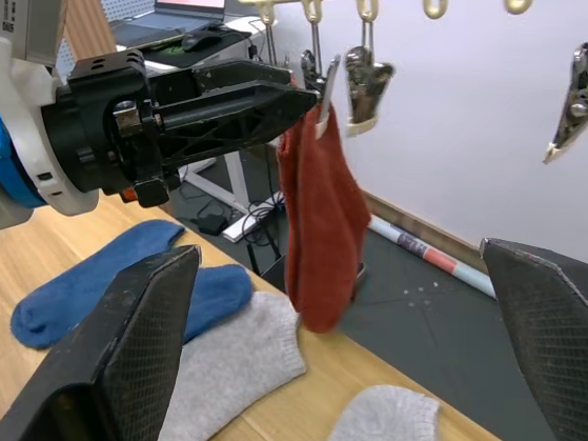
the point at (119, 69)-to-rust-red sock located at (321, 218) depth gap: 13.8 cm
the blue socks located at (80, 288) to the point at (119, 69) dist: 33.9 cm
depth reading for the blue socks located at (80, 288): 43.2 cm
